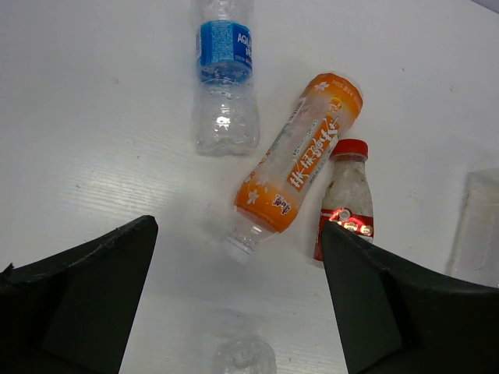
What's the horizontal offset of the bottle located at (x=226, y=112) from the tool tip in this view? (in centimetres) 1.9 centimeters to the left
Moving forward 11 centimeters along where it's aimed, does the hand stay short of the bottle located at (x=226, y=112)? yes
